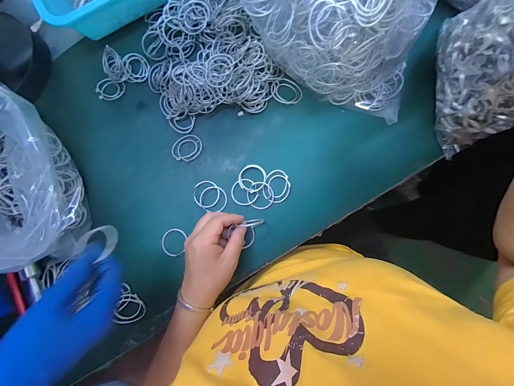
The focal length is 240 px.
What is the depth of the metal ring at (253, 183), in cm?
35.0
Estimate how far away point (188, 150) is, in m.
0.361
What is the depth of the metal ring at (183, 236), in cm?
35.8
